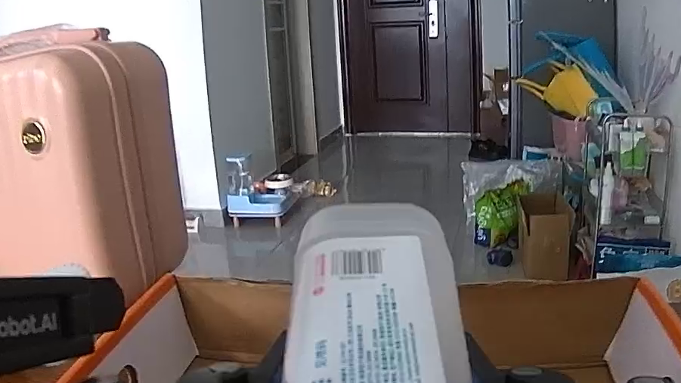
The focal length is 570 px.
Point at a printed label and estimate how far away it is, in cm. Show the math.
Pixel: (372, 332)
Opposite edges: (289, 338), (434, 323)
Apparent size = √((434 - 289)² + (338 - 323)²) = 146 px
Physical size ≈ 2.8 cm
Distance from the camera = focal length · physical size / apparent size = 570 · 2.8 / 146 = 10.9 cm
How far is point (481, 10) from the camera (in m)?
4.25
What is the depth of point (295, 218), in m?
2.94
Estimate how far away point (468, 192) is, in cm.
264.8
